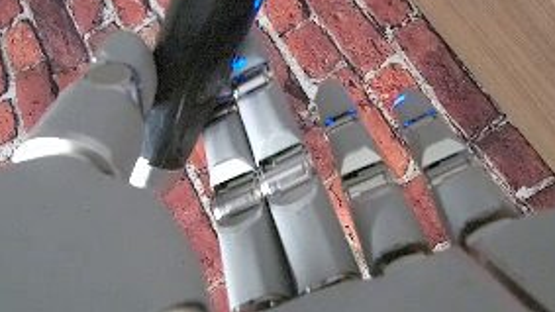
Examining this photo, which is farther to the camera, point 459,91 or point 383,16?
point 383,16

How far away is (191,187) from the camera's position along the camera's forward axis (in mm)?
602

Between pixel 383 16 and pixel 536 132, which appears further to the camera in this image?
pixel 383 16

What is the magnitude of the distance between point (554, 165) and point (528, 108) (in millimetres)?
73

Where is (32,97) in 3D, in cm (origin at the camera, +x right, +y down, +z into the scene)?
(-40.0, -8.7, 70.7)

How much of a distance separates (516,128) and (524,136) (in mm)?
14

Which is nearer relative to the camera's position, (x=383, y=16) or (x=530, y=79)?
(x=530, y=79)

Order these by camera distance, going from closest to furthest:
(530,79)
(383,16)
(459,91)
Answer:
(530,79), (459,91), (383,16)

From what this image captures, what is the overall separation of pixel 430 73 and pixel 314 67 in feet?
0.548

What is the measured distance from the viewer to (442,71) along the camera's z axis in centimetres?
63.3

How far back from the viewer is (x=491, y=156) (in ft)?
1.893

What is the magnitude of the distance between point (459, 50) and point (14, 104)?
2.255ft

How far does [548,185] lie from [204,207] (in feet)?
1.445

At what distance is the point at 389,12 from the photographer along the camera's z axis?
68.2 centimetres

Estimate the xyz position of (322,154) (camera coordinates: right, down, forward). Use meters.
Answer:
(0.063, -0.001, 0.614)

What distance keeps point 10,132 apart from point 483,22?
69.3cm

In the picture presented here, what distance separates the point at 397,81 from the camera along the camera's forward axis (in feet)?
2.095

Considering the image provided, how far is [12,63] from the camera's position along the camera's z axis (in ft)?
2.456

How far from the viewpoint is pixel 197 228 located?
57.9cm

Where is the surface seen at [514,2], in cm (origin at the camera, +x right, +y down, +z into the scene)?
(26.1, -15.4, 49.4)

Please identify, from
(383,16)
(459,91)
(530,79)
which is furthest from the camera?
(383,16)

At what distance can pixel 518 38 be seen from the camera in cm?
51.0

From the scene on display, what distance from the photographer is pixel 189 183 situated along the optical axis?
1.982ft
